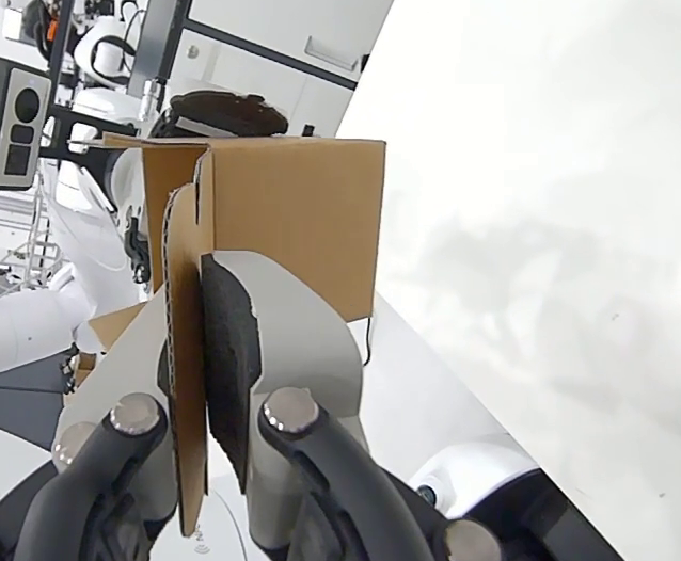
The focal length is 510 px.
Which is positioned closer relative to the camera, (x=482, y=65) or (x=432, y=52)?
(x=482, y=65)

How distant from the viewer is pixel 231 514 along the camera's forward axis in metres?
0.437

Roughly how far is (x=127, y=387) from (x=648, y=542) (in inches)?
16.42

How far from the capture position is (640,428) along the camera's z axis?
0.400 meters

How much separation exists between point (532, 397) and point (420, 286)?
183 millimetres

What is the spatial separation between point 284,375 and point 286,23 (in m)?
1.048

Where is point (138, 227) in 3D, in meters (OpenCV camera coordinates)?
(-0.120, -0.030, 0.288)

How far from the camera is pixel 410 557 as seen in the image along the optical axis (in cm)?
6.8

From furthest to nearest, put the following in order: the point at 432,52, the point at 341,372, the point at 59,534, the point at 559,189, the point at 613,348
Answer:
1. the point at 432,52
2. the point at 559,189
3. the point at 613,348
4. the point at 341,372
5. the point at 59,534

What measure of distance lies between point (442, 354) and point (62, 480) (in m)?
0.518

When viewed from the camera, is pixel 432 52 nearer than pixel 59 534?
No

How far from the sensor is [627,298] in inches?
16.78

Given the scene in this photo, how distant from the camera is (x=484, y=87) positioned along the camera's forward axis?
22.92 inches

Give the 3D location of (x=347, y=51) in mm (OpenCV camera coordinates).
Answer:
(10, -477, 1089)

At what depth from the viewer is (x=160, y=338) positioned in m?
0.105

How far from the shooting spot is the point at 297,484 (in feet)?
0.271

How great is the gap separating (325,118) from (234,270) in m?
1.093

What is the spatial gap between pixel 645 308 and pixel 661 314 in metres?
0.012

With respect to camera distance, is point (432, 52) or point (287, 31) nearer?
point (432, 52)

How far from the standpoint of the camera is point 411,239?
0.636 m

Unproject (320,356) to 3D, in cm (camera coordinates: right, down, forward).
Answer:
(-0.4, 1.5, 9.9)

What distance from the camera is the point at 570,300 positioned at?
18.26 inches

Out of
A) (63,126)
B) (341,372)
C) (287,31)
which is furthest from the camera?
(287,31)
